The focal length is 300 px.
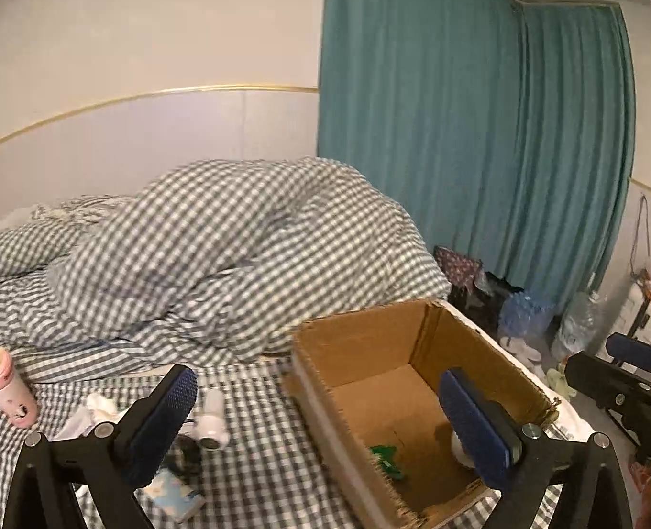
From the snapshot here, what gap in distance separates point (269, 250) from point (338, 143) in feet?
3.444

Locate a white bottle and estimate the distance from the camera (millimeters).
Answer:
[211, 418], 347 millimeters

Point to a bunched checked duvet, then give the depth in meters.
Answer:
(214,253), 0.441 meters

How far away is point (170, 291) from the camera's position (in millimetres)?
431

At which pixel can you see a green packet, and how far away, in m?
(387, 458), 0.325 m

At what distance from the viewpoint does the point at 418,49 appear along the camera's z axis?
1.245 meters

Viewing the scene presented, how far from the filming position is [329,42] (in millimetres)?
1098

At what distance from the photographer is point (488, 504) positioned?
0.802ft

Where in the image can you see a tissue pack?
(175, 494)

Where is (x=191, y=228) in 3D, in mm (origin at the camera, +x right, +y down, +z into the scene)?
(-206, -58, 420)

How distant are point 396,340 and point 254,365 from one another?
0.247 meters

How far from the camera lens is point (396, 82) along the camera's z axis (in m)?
1.309

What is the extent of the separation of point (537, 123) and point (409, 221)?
73.53 inches

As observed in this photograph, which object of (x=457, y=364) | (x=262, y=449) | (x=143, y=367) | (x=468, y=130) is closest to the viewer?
(x=262, y=449)

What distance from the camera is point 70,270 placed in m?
0.336

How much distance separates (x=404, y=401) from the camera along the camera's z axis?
1.394 feet

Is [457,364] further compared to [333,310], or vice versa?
[333,310]

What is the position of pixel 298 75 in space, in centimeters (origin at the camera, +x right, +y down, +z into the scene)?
(-11.3, -83.5, 110.7)

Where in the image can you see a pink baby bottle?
[5, 387]

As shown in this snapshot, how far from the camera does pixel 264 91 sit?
1090 mm

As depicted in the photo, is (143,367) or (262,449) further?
(143,367)

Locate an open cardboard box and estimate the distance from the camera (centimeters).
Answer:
[356, 344], 41.7 centimeters

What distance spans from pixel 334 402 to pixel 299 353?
0.300ft
